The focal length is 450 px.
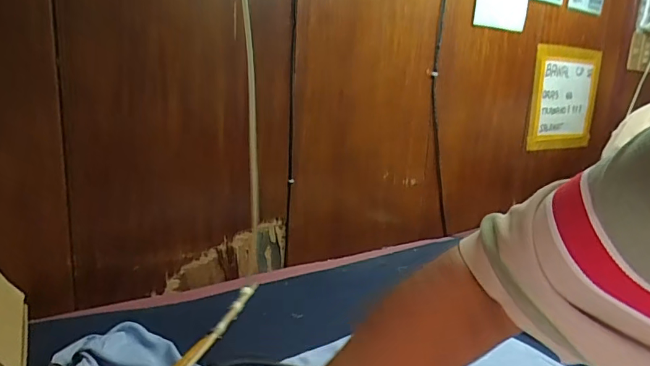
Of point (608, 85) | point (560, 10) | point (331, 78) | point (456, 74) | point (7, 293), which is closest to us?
point (7, 293)

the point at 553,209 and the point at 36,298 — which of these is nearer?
the point at 553,209

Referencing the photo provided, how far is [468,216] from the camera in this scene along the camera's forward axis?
141.0cm

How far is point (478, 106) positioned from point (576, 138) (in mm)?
492

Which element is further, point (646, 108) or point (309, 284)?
point (646, 108)

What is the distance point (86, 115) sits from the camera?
2.452 ft

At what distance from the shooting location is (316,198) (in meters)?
1.165

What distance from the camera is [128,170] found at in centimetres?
83.6

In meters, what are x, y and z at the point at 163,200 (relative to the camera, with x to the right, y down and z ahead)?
(-0.329, 0.035, 0.907)

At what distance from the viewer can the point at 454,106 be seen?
1.222m

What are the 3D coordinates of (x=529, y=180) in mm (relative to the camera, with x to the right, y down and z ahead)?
(691, -7, 1502)

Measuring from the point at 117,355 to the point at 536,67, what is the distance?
1.349 metres

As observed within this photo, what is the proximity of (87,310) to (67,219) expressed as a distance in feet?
0.510

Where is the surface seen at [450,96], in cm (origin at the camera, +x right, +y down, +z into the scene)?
(33.8, -23.2, 119.6)

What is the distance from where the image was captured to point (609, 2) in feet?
4.811

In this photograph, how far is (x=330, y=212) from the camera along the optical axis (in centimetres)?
121.4

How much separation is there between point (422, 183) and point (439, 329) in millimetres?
984

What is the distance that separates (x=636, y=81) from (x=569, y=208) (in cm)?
158.6

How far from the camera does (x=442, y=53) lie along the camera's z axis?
3.700 feet

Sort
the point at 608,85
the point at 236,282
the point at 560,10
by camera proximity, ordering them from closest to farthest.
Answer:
the point at 236,282 → the point at 560,10 → the point at 608,85

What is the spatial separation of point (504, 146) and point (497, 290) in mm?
1172

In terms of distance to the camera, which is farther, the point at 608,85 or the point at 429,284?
the point at 608,85

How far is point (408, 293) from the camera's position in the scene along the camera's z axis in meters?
0.309
